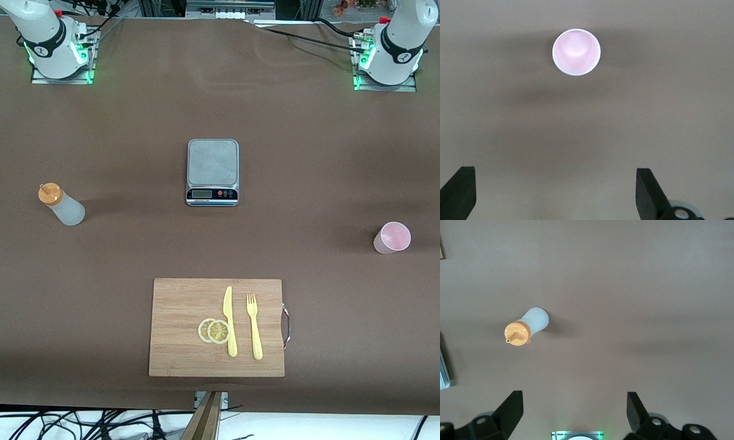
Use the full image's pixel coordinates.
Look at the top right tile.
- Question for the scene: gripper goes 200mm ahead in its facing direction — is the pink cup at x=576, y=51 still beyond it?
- Yes.
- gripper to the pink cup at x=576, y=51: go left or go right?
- Right.
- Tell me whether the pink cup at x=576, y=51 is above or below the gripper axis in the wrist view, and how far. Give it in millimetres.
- 68mm up.
